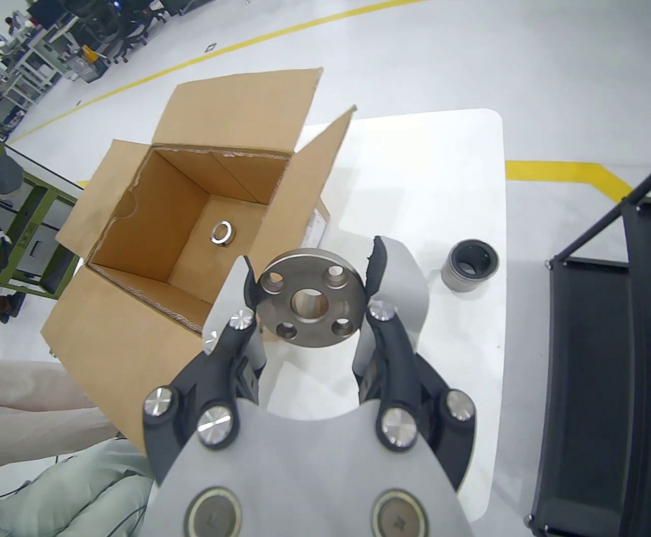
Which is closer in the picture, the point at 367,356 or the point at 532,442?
the point at 367,356

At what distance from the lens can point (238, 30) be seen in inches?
90.28

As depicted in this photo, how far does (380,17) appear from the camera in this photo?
5.202 feet

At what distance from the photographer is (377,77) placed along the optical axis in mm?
1386

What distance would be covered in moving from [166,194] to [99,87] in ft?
15.096

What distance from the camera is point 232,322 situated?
0.299ft

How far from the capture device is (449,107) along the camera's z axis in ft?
3.716

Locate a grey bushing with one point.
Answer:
(469, 265)

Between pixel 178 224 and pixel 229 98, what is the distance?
27.1 cm

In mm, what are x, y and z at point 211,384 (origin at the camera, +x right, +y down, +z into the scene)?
(-30, 35, 69)

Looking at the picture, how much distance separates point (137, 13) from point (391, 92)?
4523 mm

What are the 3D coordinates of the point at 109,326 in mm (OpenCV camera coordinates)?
(-260, 83, 299)

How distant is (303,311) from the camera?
0.384 ft

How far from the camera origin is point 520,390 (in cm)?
70.1

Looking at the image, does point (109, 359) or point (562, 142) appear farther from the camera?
point (562, 142)

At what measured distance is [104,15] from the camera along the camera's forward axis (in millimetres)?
2942

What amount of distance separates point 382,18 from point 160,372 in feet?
7.652

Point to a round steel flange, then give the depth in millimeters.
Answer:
[311,304], 118 millimeters

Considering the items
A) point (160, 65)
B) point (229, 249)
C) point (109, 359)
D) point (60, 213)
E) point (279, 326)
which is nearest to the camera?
point (279, 326)
